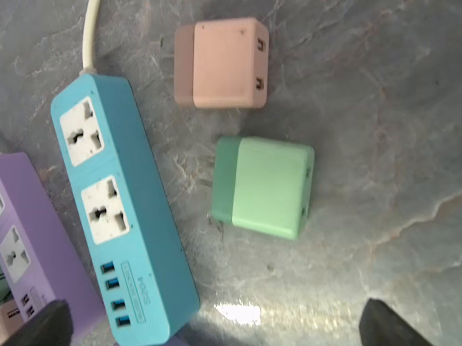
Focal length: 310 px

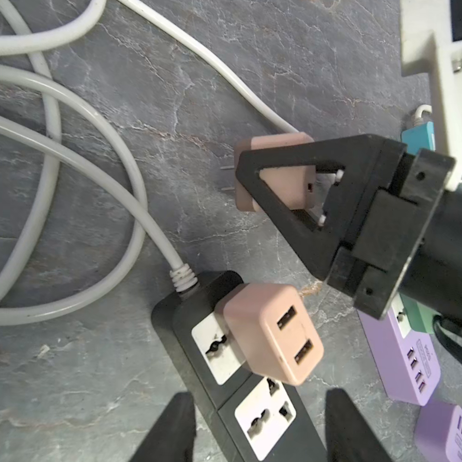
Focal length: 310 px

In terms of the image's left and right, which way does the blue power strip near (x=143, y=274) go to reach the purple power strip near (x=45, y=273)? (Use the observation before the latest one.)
left
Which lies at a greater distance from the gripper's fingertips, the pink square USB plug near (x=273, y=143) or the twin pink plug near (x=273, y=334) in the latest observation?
the pink square USB plug
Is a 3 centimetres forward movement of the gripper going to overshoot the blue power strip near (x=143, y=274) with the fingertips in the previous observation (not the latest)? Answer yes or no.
no
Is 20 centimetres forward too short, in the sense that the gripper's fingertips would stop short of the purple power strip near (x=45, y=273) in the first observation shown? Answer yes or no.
no
